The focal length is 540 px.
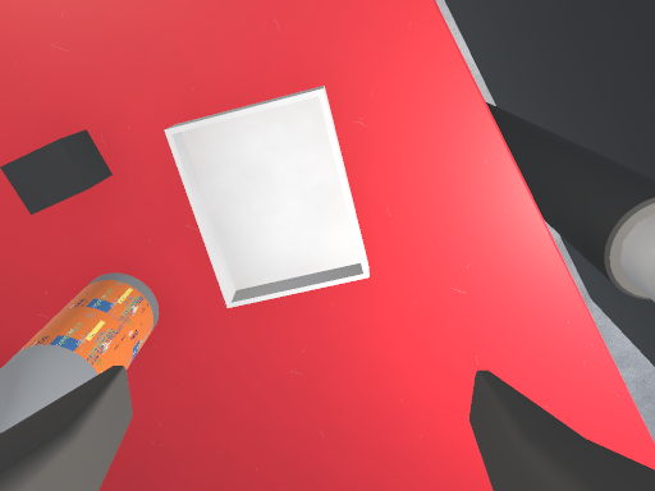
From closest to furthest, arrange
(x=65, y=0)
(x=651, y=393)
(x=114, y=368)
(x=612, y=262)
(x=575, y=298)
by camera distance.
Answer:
(x=114, y=368), (x=65, y=0), (x=612, y=262), (x=575, y=298), (x=651, y=393)

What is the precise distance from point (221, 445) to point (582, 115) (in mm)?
618

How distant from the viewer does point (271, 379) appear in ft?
1.664

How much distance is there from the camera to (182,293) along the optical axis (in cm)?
47.8

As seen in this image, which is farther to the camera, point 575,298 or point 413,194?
point 575,298

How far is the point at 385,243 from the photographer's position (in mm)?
455

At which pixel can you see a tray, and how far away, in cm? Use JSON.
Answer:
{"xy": [271, 197], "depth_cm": 44.1}

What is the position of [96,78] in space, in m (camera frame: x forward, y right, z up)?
(0.415, -0.176, 0.128)

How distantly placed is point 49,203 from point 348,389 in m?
0.300

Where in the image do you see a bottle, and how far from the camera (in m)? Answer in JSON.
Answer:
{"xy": [78, 345], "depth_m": 0.371}

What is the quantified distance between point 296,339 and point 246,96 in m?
0.216

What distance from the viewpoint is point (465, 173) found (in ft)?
1.417

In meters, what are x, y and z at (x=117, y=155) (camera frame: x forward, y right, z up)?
(0.436, -0.169, 0.072)

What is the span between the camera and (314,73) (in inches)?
16.08

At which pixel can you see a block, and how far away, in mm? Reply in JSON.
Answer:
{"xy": [56, 171], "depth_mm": 396}

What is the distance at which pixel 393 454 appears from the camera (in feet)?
1.754

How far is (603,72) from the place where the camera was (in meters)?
0.597

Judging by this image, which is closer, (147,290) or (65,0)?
(65,0)

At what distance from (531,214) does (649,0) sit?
196 millimetres

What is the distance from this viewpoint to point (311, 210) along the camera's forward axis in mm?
444
